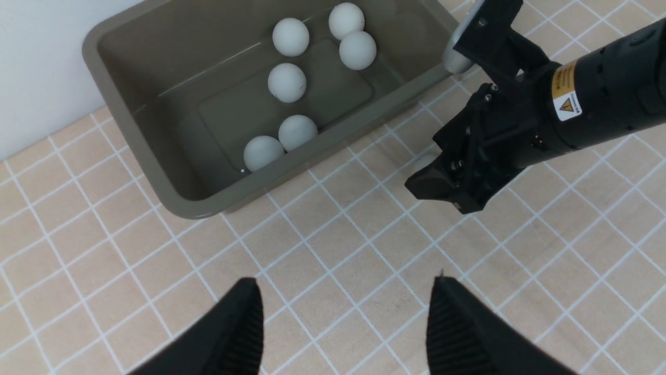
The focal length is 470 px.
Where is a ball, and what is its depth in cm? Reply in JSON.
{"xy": [287, 84], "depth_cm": 47.6}
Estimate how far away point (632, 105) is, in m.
0.252
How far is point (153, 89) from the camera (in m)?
0.502
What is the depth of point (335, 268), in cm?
43.7
